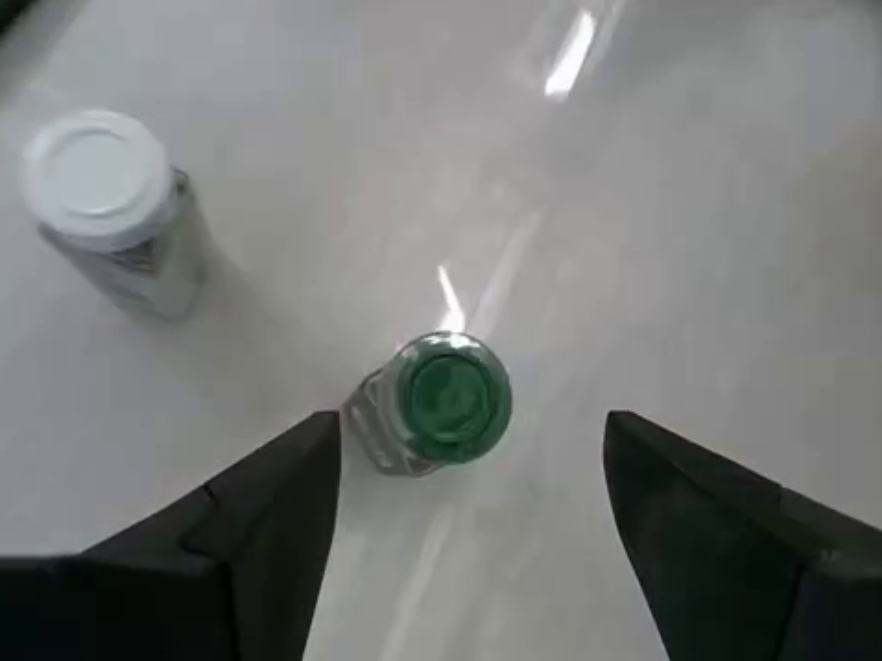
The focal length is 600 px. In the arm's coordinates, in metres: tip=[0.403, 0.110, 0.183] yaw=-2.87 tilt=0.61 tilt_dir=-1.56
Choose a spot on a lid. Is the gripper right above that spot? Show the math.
Lid: at (95, 156)
Spot straight below the gripper: (377, 467)
Offset right in the image ~ -0.103 m
Offset up in the image ~ 0.093 m
Image right, in the arm's axes = (cos(yaw), sin(yaw)) = (cos(-2.87), sin(-2.87)) = (-0.963, -0.268)
Image up, in the arm's axes = (-sin(yaw), cos(yaw)) = (0.268, -0.963)
Move = offset right * image right + offset up * image up = -0.103 * (-0.963, -0.268) + 0.093 * (0.268, -0.963) = (0.124, -0.062) m
Goal = tip + move = (0.403, 0.110) + (0.124, -0.062) = (0.527, 0.048) m
Length of the move = sqrt(0.124**2 + (-0.062)**2) = 0.139 m
Lined up (within 0.02 m)? 0.139 >= 0.02, so no
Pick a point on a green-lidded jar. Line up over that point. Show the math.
Green-lidded jar: at (427, 408)
Spot straight below the gripper: (377, 467)
Offset right in the image ~ 0.003 m
Offset up in the image ~ 0.016 m
Image right, in the arm's axes = (cos(yaw), sin(yaw)) = (cos(-2.87), sin(-2.87)) = (-0.963, -0.268)
Image up, in the arm's axes = (-sin(yaw), cos(yaw)) = (0.268, -0.963)
Move = offset right * image right + offset up * image up = 0.003 * (-0.963, -0.268) + 0.016 * (0.268, -0.963) = (0.001, -0.016) m
Goal = tip + move = (0.403, 0.110) + (0.001, -0.016) = (0.404, 0.094) m
Length of the move = sqrt(0.001**2 + (-0.016)**2) = 0.016 m
Lined up before moving (within 0.02 m)? 0.016 < 0.02, so yes
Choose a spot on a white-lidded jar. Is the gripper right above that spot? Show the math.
White-lidded jar: at (107, 192)
Spot straight below the gripper: (377, 467)
Offset right in the image ~ -0.098 m
Offset up in the image ~ 0.081 m
Image right, in the arm's axes = (cos(yaw), sin(yaw)) = (cos(-2.87), sin(-2.87)) = (-0.963, -0.268)
Image up, in the arm's axes = (-sin(yaw), cos(yaw)) = (0.268, -0.963)
Move = offset right * image right + offset up * image up = -0.098 * (-0.963, -0.268) + 0.081 * (0.268, -0.963) = (0.116, -0.052) m
Goal = tip + move = (0.403, 0.110) + (0.116, -0.052) = (0.519, 0.058) m
Length of the move = sqrt(0.116**2 + (-0.052)**2) = 0.127 m
Lined up (within 0.02 m)? 0.127 >= 0.02, so no
